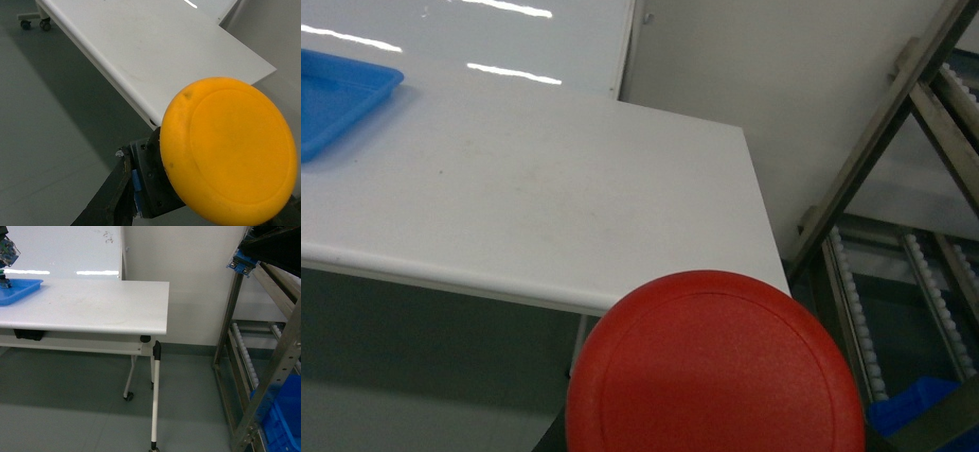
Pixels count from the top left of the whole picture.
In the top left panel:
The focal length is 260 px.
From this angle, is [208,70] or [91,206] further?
[208,70]

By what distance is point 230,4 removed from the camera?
84.2 centimetres

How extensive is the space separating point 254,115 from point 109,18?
67.0 centimetres

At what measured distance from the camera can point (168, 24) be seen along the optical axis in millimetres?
750

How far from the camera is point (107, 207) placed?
0.071 m

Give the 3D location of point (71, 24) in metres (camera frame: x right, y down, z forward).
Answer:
(-0.186, -0.210, 0.605)

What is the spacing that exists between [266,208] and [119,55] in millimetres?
548

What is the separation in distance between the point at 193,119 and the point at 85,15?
2.174 ft

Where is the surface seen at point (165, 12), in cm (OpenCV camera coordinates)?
(4.6, -31.7, 79.9)

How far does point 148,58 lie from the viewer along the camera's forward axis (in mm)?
604

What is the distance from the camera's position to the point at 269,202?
0.200 feet

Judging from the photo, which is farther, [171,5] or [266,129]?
[171,5]

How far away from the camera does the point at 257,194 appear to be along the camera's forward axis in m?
0.061

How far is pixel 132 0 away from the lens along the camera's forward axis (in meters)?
0.785

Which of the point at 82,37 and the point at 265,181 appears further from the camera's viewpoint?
the point at 82,37

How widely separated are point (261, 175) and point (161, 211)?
39 millimetres

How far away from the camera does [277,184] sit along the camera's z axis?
0.205 ft
